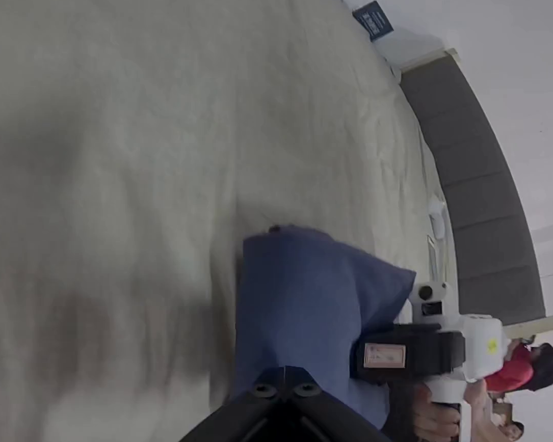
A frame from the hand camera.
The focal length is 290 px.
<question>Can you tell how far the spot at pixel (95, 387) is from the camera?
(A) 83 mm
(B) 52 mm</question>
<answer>A</answer>
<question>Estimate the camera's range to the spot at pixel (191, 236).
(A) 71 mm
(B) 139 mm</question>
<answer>B</answer>
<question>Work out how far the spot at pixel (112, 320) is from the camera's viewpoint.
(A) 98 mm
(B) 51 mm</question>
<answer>A</answer>
